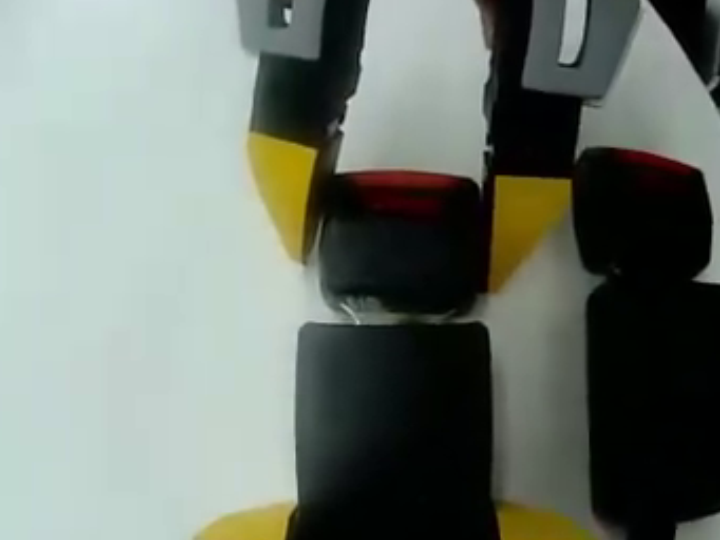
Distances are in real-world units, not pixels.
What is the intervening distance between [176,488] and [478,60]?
0.222m

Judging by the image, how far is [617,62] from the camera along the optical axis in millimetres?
88

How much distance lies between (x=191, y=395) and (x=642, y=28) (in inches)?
12.48

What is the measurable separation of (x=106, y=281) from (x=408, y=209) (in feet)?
0.399

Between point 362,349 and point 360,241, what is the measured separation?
40 millimetres

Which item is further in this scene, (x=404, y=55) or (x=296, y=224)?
(x=404, y=55)

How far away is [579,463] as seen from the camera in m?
0.121

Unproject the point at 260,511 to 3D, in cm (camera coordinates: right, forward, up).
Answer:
(-2.4, 9.4, -5.7)

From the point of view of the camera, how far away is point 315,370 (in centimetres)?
10.4

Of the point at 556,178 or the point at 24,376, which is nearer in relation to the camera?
the point at 556,178

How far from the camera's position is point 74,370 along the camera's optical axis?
146 millimetres

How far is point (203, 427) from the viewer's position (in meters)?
0.135

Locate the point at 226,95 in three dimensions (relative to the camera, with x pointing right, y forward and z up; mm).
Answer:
(-65, 198, 84)

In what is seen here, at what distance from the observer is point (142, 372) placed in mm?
144

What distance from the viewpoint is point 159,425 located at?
0.136 meters

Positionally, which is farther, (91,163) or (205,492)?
(91,163)

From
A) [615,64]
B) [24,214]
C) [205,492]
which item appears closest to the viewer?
[615,64]

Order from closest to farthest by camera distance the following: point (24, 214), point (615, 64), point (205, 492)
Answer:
1. point (615, 64)
2. point (205, 492)
3. point (24, 214)

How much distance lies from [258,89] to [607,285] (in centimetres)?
11.8

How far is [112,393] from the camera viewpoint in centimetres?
14.1

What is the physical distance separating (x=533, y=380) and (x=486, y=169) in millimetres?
69

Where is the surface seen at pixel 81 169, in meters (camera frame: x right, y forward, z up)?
(-0.139, 0.188, 0.051)

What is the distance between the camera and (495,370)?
0.136 meters
